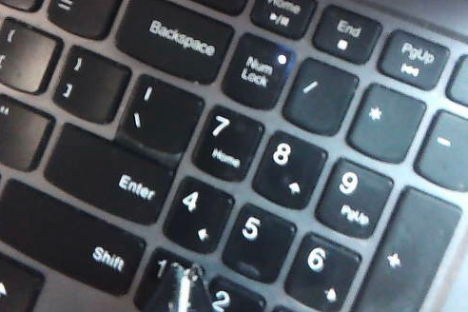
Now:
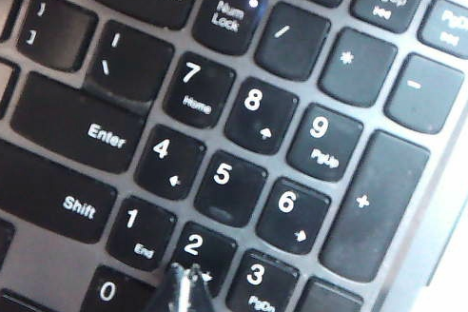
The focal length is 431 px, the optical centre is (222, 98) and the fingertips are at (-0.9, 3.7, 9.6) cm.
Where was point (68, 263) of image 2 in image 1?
out of view
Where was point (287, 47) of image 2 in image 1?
[316, 102]
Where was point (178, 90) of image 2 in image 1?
[207, 143]
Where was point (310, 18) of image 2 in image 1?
[338, 74]
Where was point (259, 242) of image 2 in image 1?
[288, 299]
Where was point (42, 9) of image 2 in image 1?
[78, 64]
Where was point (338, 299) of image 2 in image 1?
out of view
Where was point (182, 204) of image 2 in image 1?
[210, 258]
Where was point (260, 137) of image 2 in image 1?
[289, 191]
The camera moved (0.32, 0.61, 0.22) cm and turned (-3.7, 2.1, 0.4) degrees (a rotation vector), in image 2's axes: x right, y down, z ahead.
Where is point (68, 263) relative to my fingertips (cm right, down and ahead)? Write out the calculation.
In image 1: out of view, so can't triangulate
Depth ~ 10.8 cm
Right of the camera = (x - centre x) * depth / focal length = (68 - 222) * 10.8 / 431 = -3.9 cm
Down from the camera = (y - centre y) * depth / focal length = (263 - 98) * 10.8 / 431 = 4.1 cm
Offset = (right, down, depth) - fingertips = (-3.9, 4.1, 10.8) - (-0.9, 3.7, 9.6) = (-3.0, 0.4, 1.2) cm
Between the fingers? maybe
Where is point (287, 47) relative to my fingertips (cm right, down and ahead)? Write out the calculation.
In image 1: (316, 102)
Lens distortion: small
Without the rotation = (316, 102) rotated by (3.7, -2.1, -0.4) degrees = (300, 74)
Disparity in y = 74 - 47 = 27 px
Pixels from centre = 74 - 98 = -24 px
Depth = (focal length * move down - pixels from centre * move ahead) / disparity = (431 * 0.61 - (-24) * 0.22) / 27 = (262.91 - (-5.28)) / 27 = 268.19 / 27 = 9.9 cm
Right of the camera = (x - centre x) * depth / focal length = (287 - 222) * 9.9 / 431 = 1.5 cm
Down from the camera = (y - centre y) * depth / focal length = (47 - 98) * 9.9 / 431 = -1.2 cm
Offset = (right, down, depth) - fingertips = (1.5, -1.2, 9.9) - (-0.9, 3.7, 9.6) = (2.4, -4.9, 0.3) cm
Between the fingers? no
